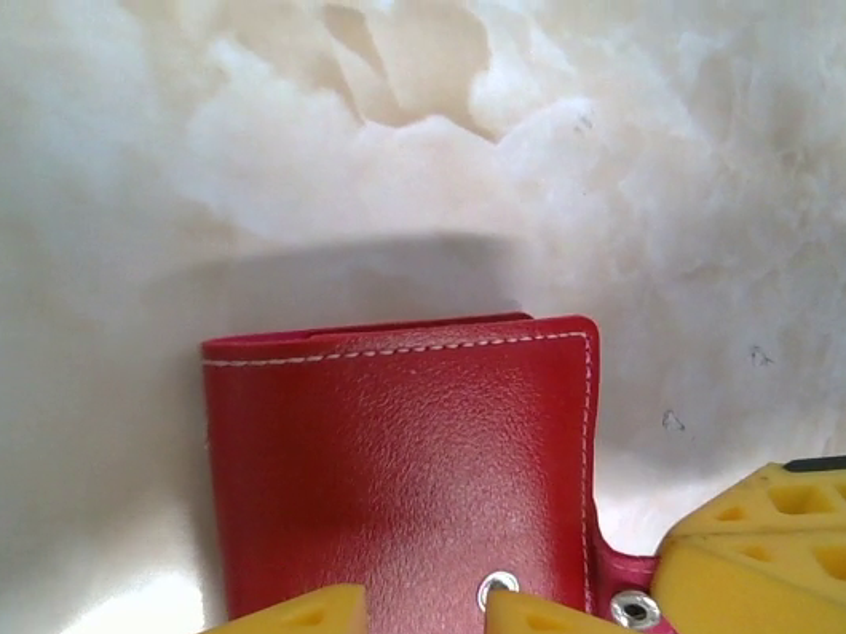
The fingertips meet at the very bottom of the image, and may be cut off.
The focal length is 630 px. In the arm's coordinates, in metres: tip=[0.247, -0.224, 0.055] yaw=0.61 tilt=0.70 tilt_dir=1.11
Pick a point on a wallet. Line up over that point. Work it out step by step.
Wallet: at (409, 462)
Spot straight below the gripper: (353, 568)
Gap right in the picture ≈ 0.010 m
Gap up in the picture ≈ 0.019 m
Picture right, in the arm's axes = (cos(yaw), sin(yaw)) = (cos(0.61), sin(0.61)) = (0.820, 0.573)
Picture up, in the arm's axes = (-sin(yaw), cos(yaw)) = (-0.573, 0.820)
Move = gap right × picture right + gap up × picture up = 0.010 × (0.820, 0.573) + 0.019 × (-0.573, 0.820) = (-0.003, 0.021) m
New position = tip + move = (0.247, -0.224) + (-0.003, 0.021) = (0.244, -0.203) m
Distance to move = √((-0.003)² + 0.021²) = 0.021 m
Already lined up (within 0.02 m)? 0.021 ≥ 0.02, so no
